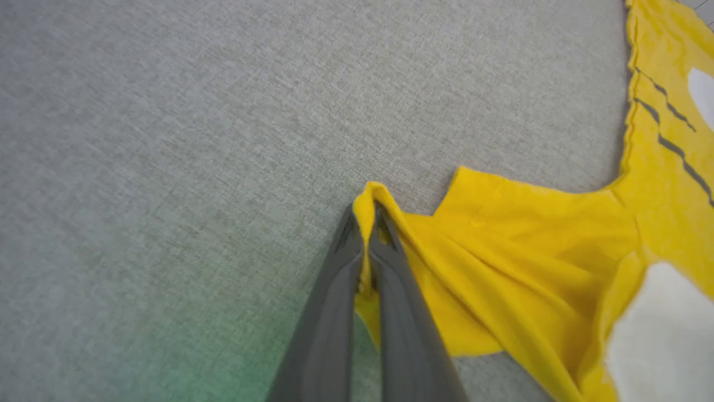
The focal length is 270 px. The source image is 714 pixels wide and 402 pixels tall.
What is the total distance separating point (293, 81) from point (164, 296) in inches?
3.40

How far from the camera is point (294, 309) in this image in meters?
0.09

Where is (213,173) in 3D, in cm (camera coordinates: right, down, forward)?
(-4.8, -0.6, 9.3)

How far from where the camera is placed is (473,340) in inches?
3.87

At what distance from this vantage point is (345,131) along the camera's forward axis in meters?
0.10

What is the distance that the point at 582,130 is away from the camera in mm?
124

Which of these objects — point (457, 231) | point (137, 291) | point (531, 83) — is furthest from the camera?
point (531, 83)

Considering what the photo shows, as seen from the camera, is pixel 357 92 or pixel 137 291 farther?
pixel 357 92

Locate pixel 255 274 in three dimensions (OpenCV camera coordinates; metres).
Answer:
(-0.033, 0.027, 0.088)

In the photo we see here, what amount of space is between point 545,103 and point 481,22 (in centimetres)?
5.0

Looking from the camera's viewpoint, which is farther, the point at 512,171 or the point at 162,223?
the point at 512,171

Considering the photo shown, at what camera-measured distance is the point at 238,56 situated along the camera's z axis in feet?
0.34

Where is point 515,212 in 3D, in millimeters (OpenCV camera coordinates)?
(65, 9, 110)

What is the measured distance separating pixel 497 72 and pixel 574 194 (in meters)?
0.06

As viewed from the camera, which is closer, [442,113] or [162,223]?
[162,223]

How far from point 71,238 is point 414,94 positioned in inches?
5.14

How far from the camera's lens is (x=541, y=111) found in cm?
12.2

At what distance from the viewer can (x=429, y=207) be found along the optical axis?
0.336 feet

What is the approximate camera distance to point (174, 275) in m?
0.09

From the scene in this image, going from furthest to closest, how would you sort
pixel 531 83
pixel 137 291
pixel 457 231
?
pixel 531 83 > pixel 457 231 > pixel 137 291

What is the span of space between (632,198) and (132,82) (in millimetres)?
217

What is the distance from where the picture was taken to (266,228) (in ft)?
0.30

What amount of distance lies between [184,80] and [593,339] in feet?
0.61
